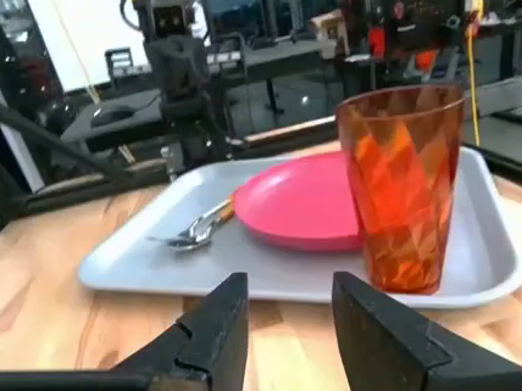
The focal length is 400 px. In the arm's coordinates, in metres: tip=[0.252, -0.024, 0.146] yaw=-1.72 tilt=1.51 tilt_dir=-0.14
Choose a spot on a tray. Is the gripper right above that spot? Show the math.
Tray: pixel (132, 266)
Spot straight below the gripper: below the picture
Offset right in the picture ≈ -0.190 m
Offset up in the picture ≈ 0.317 m
Picture right, in the arm's axes = (cos(yaw), sin(yaw)) = (cos(-1.72), sin(-1.72)) = (-0.149, -0.989)
Picture up, in the arm's axes = (-sin(yaw), cos(yaw)) = (0.989, -0.149)
Move = offset right · picture right + offset up · picture up = -0.190 · (-0.149, -0.989) + 0.317 · (0.989, -0.149) = (0.342, 0.141) m
New position = tip + move = (0.252, -0.024) + (0.342, 0.141) = (0.594, 0.117) m
Distance to move = √(0.342² + 0.141²) = 0.370 m
Lined up (within 0.02 m)? 0.370 ≥ 0.02, so no
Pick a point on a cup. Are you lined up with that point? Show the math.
Cup: pixel (398, 122)
Spot straight below the gripper: below the picture
Offset right in the picture ≈ 0.083 m
Offset up in the picture ≈ 0.169 m
Picture right, in the arm's axes = (cos(yaw), sin(yaw)) = (cos(-1.72), sin(-1.72)) = (-0.149, -0.989)
Picture up, in the arm's axes = (-sin(yaw), cos(yaw)) = (0.989, -0.149)
Move = offset right · picture right + offset up · picture up = 0.083 · (-0.149, -0.989) + 0.169 · (0.989, -0.149) = (0.155, -0.107) m
New position = tip + move = (0.252, -0.024) + (0.155, -0.107) = (0.407, -0.131) m
Distance to move = √(0.155² + (-0.107)²) = 0.188 m
Lined up (within 0.02 m)? 0.188 ≥ 0.02, so no
